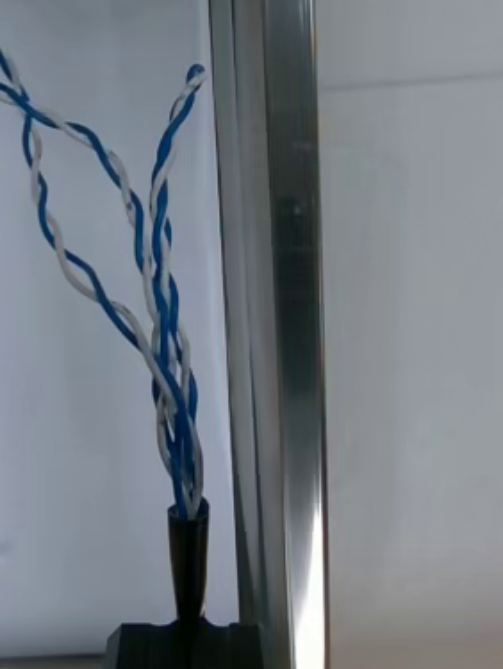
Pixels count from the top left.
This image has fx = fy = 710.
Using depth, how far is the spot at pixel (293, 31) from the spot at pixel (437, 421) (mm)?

123 mm

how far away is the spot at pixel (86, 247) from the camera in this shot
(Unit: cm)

19.3 cm

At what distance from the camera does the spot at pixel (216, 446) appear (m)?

0.214 m

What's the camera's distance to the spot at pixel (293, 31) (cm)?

15.5 cm

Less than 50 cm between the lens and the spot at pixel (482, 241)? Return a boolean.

True

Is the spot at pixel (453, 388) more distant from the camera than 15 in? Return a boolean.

False

